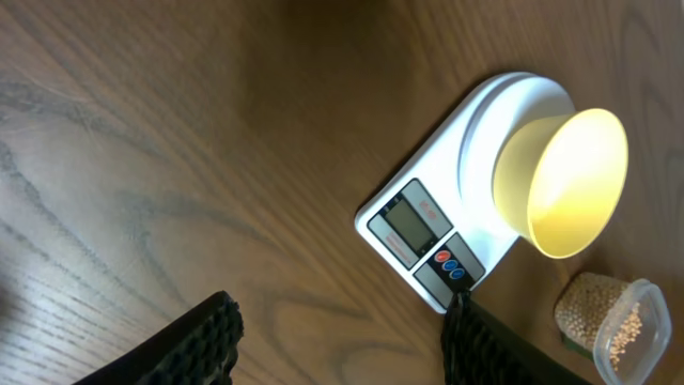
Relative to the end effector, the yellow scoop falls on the right.
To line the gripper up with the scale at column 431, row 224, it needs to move 7.2 cm right.
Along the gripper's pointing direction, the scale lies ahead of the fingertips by 17.9 cm.
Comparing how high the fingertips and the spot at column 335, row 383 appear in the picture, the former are higher.
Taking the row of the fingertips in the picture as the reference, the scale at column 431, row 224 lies above it.
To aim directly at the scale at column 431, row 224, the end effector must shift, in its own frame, down.
